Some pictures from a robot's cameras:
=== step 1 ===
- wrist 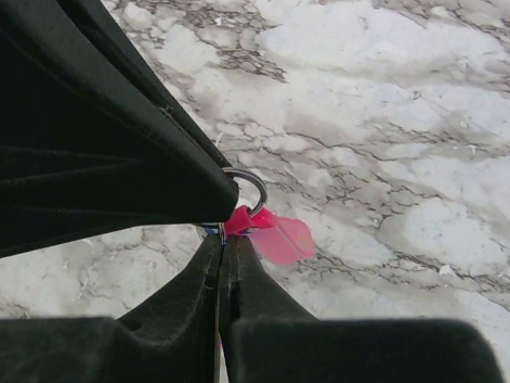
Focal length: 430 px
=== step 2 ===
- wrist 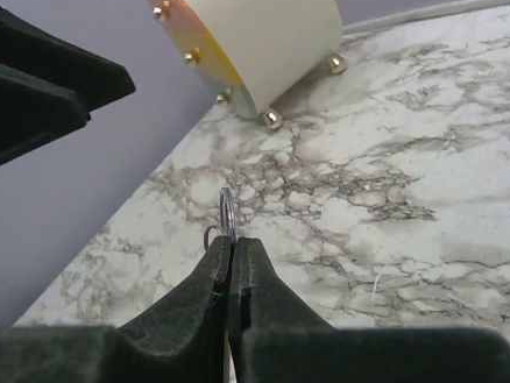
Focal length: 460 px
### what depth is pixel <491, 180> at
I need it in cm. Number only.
38.1

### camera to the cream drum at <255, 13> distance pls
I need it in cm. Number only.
55.6

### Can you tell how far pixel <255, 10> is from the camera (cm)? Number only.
55.5

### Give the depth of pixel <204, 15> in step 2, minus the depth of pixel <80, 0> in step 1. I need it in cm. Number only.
44.7

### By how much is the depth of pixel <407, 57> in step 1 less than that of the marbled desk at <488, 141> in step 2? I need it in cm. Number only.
7.3

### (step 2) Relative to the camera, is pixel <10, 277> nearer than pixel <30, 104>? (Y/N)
N

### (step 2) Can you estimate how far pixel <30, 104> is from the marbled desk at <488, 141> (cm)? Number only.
38.4

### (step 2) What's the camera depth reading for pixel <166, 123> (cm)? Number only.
86.6

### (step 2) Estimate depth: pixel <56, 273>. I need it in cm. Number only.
78.2

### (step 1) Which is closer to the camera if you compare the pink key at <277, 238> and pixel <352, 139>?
pink key at <277, 238>

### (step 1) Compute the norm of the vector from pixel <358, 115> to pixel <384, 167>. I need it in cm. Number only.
4.7

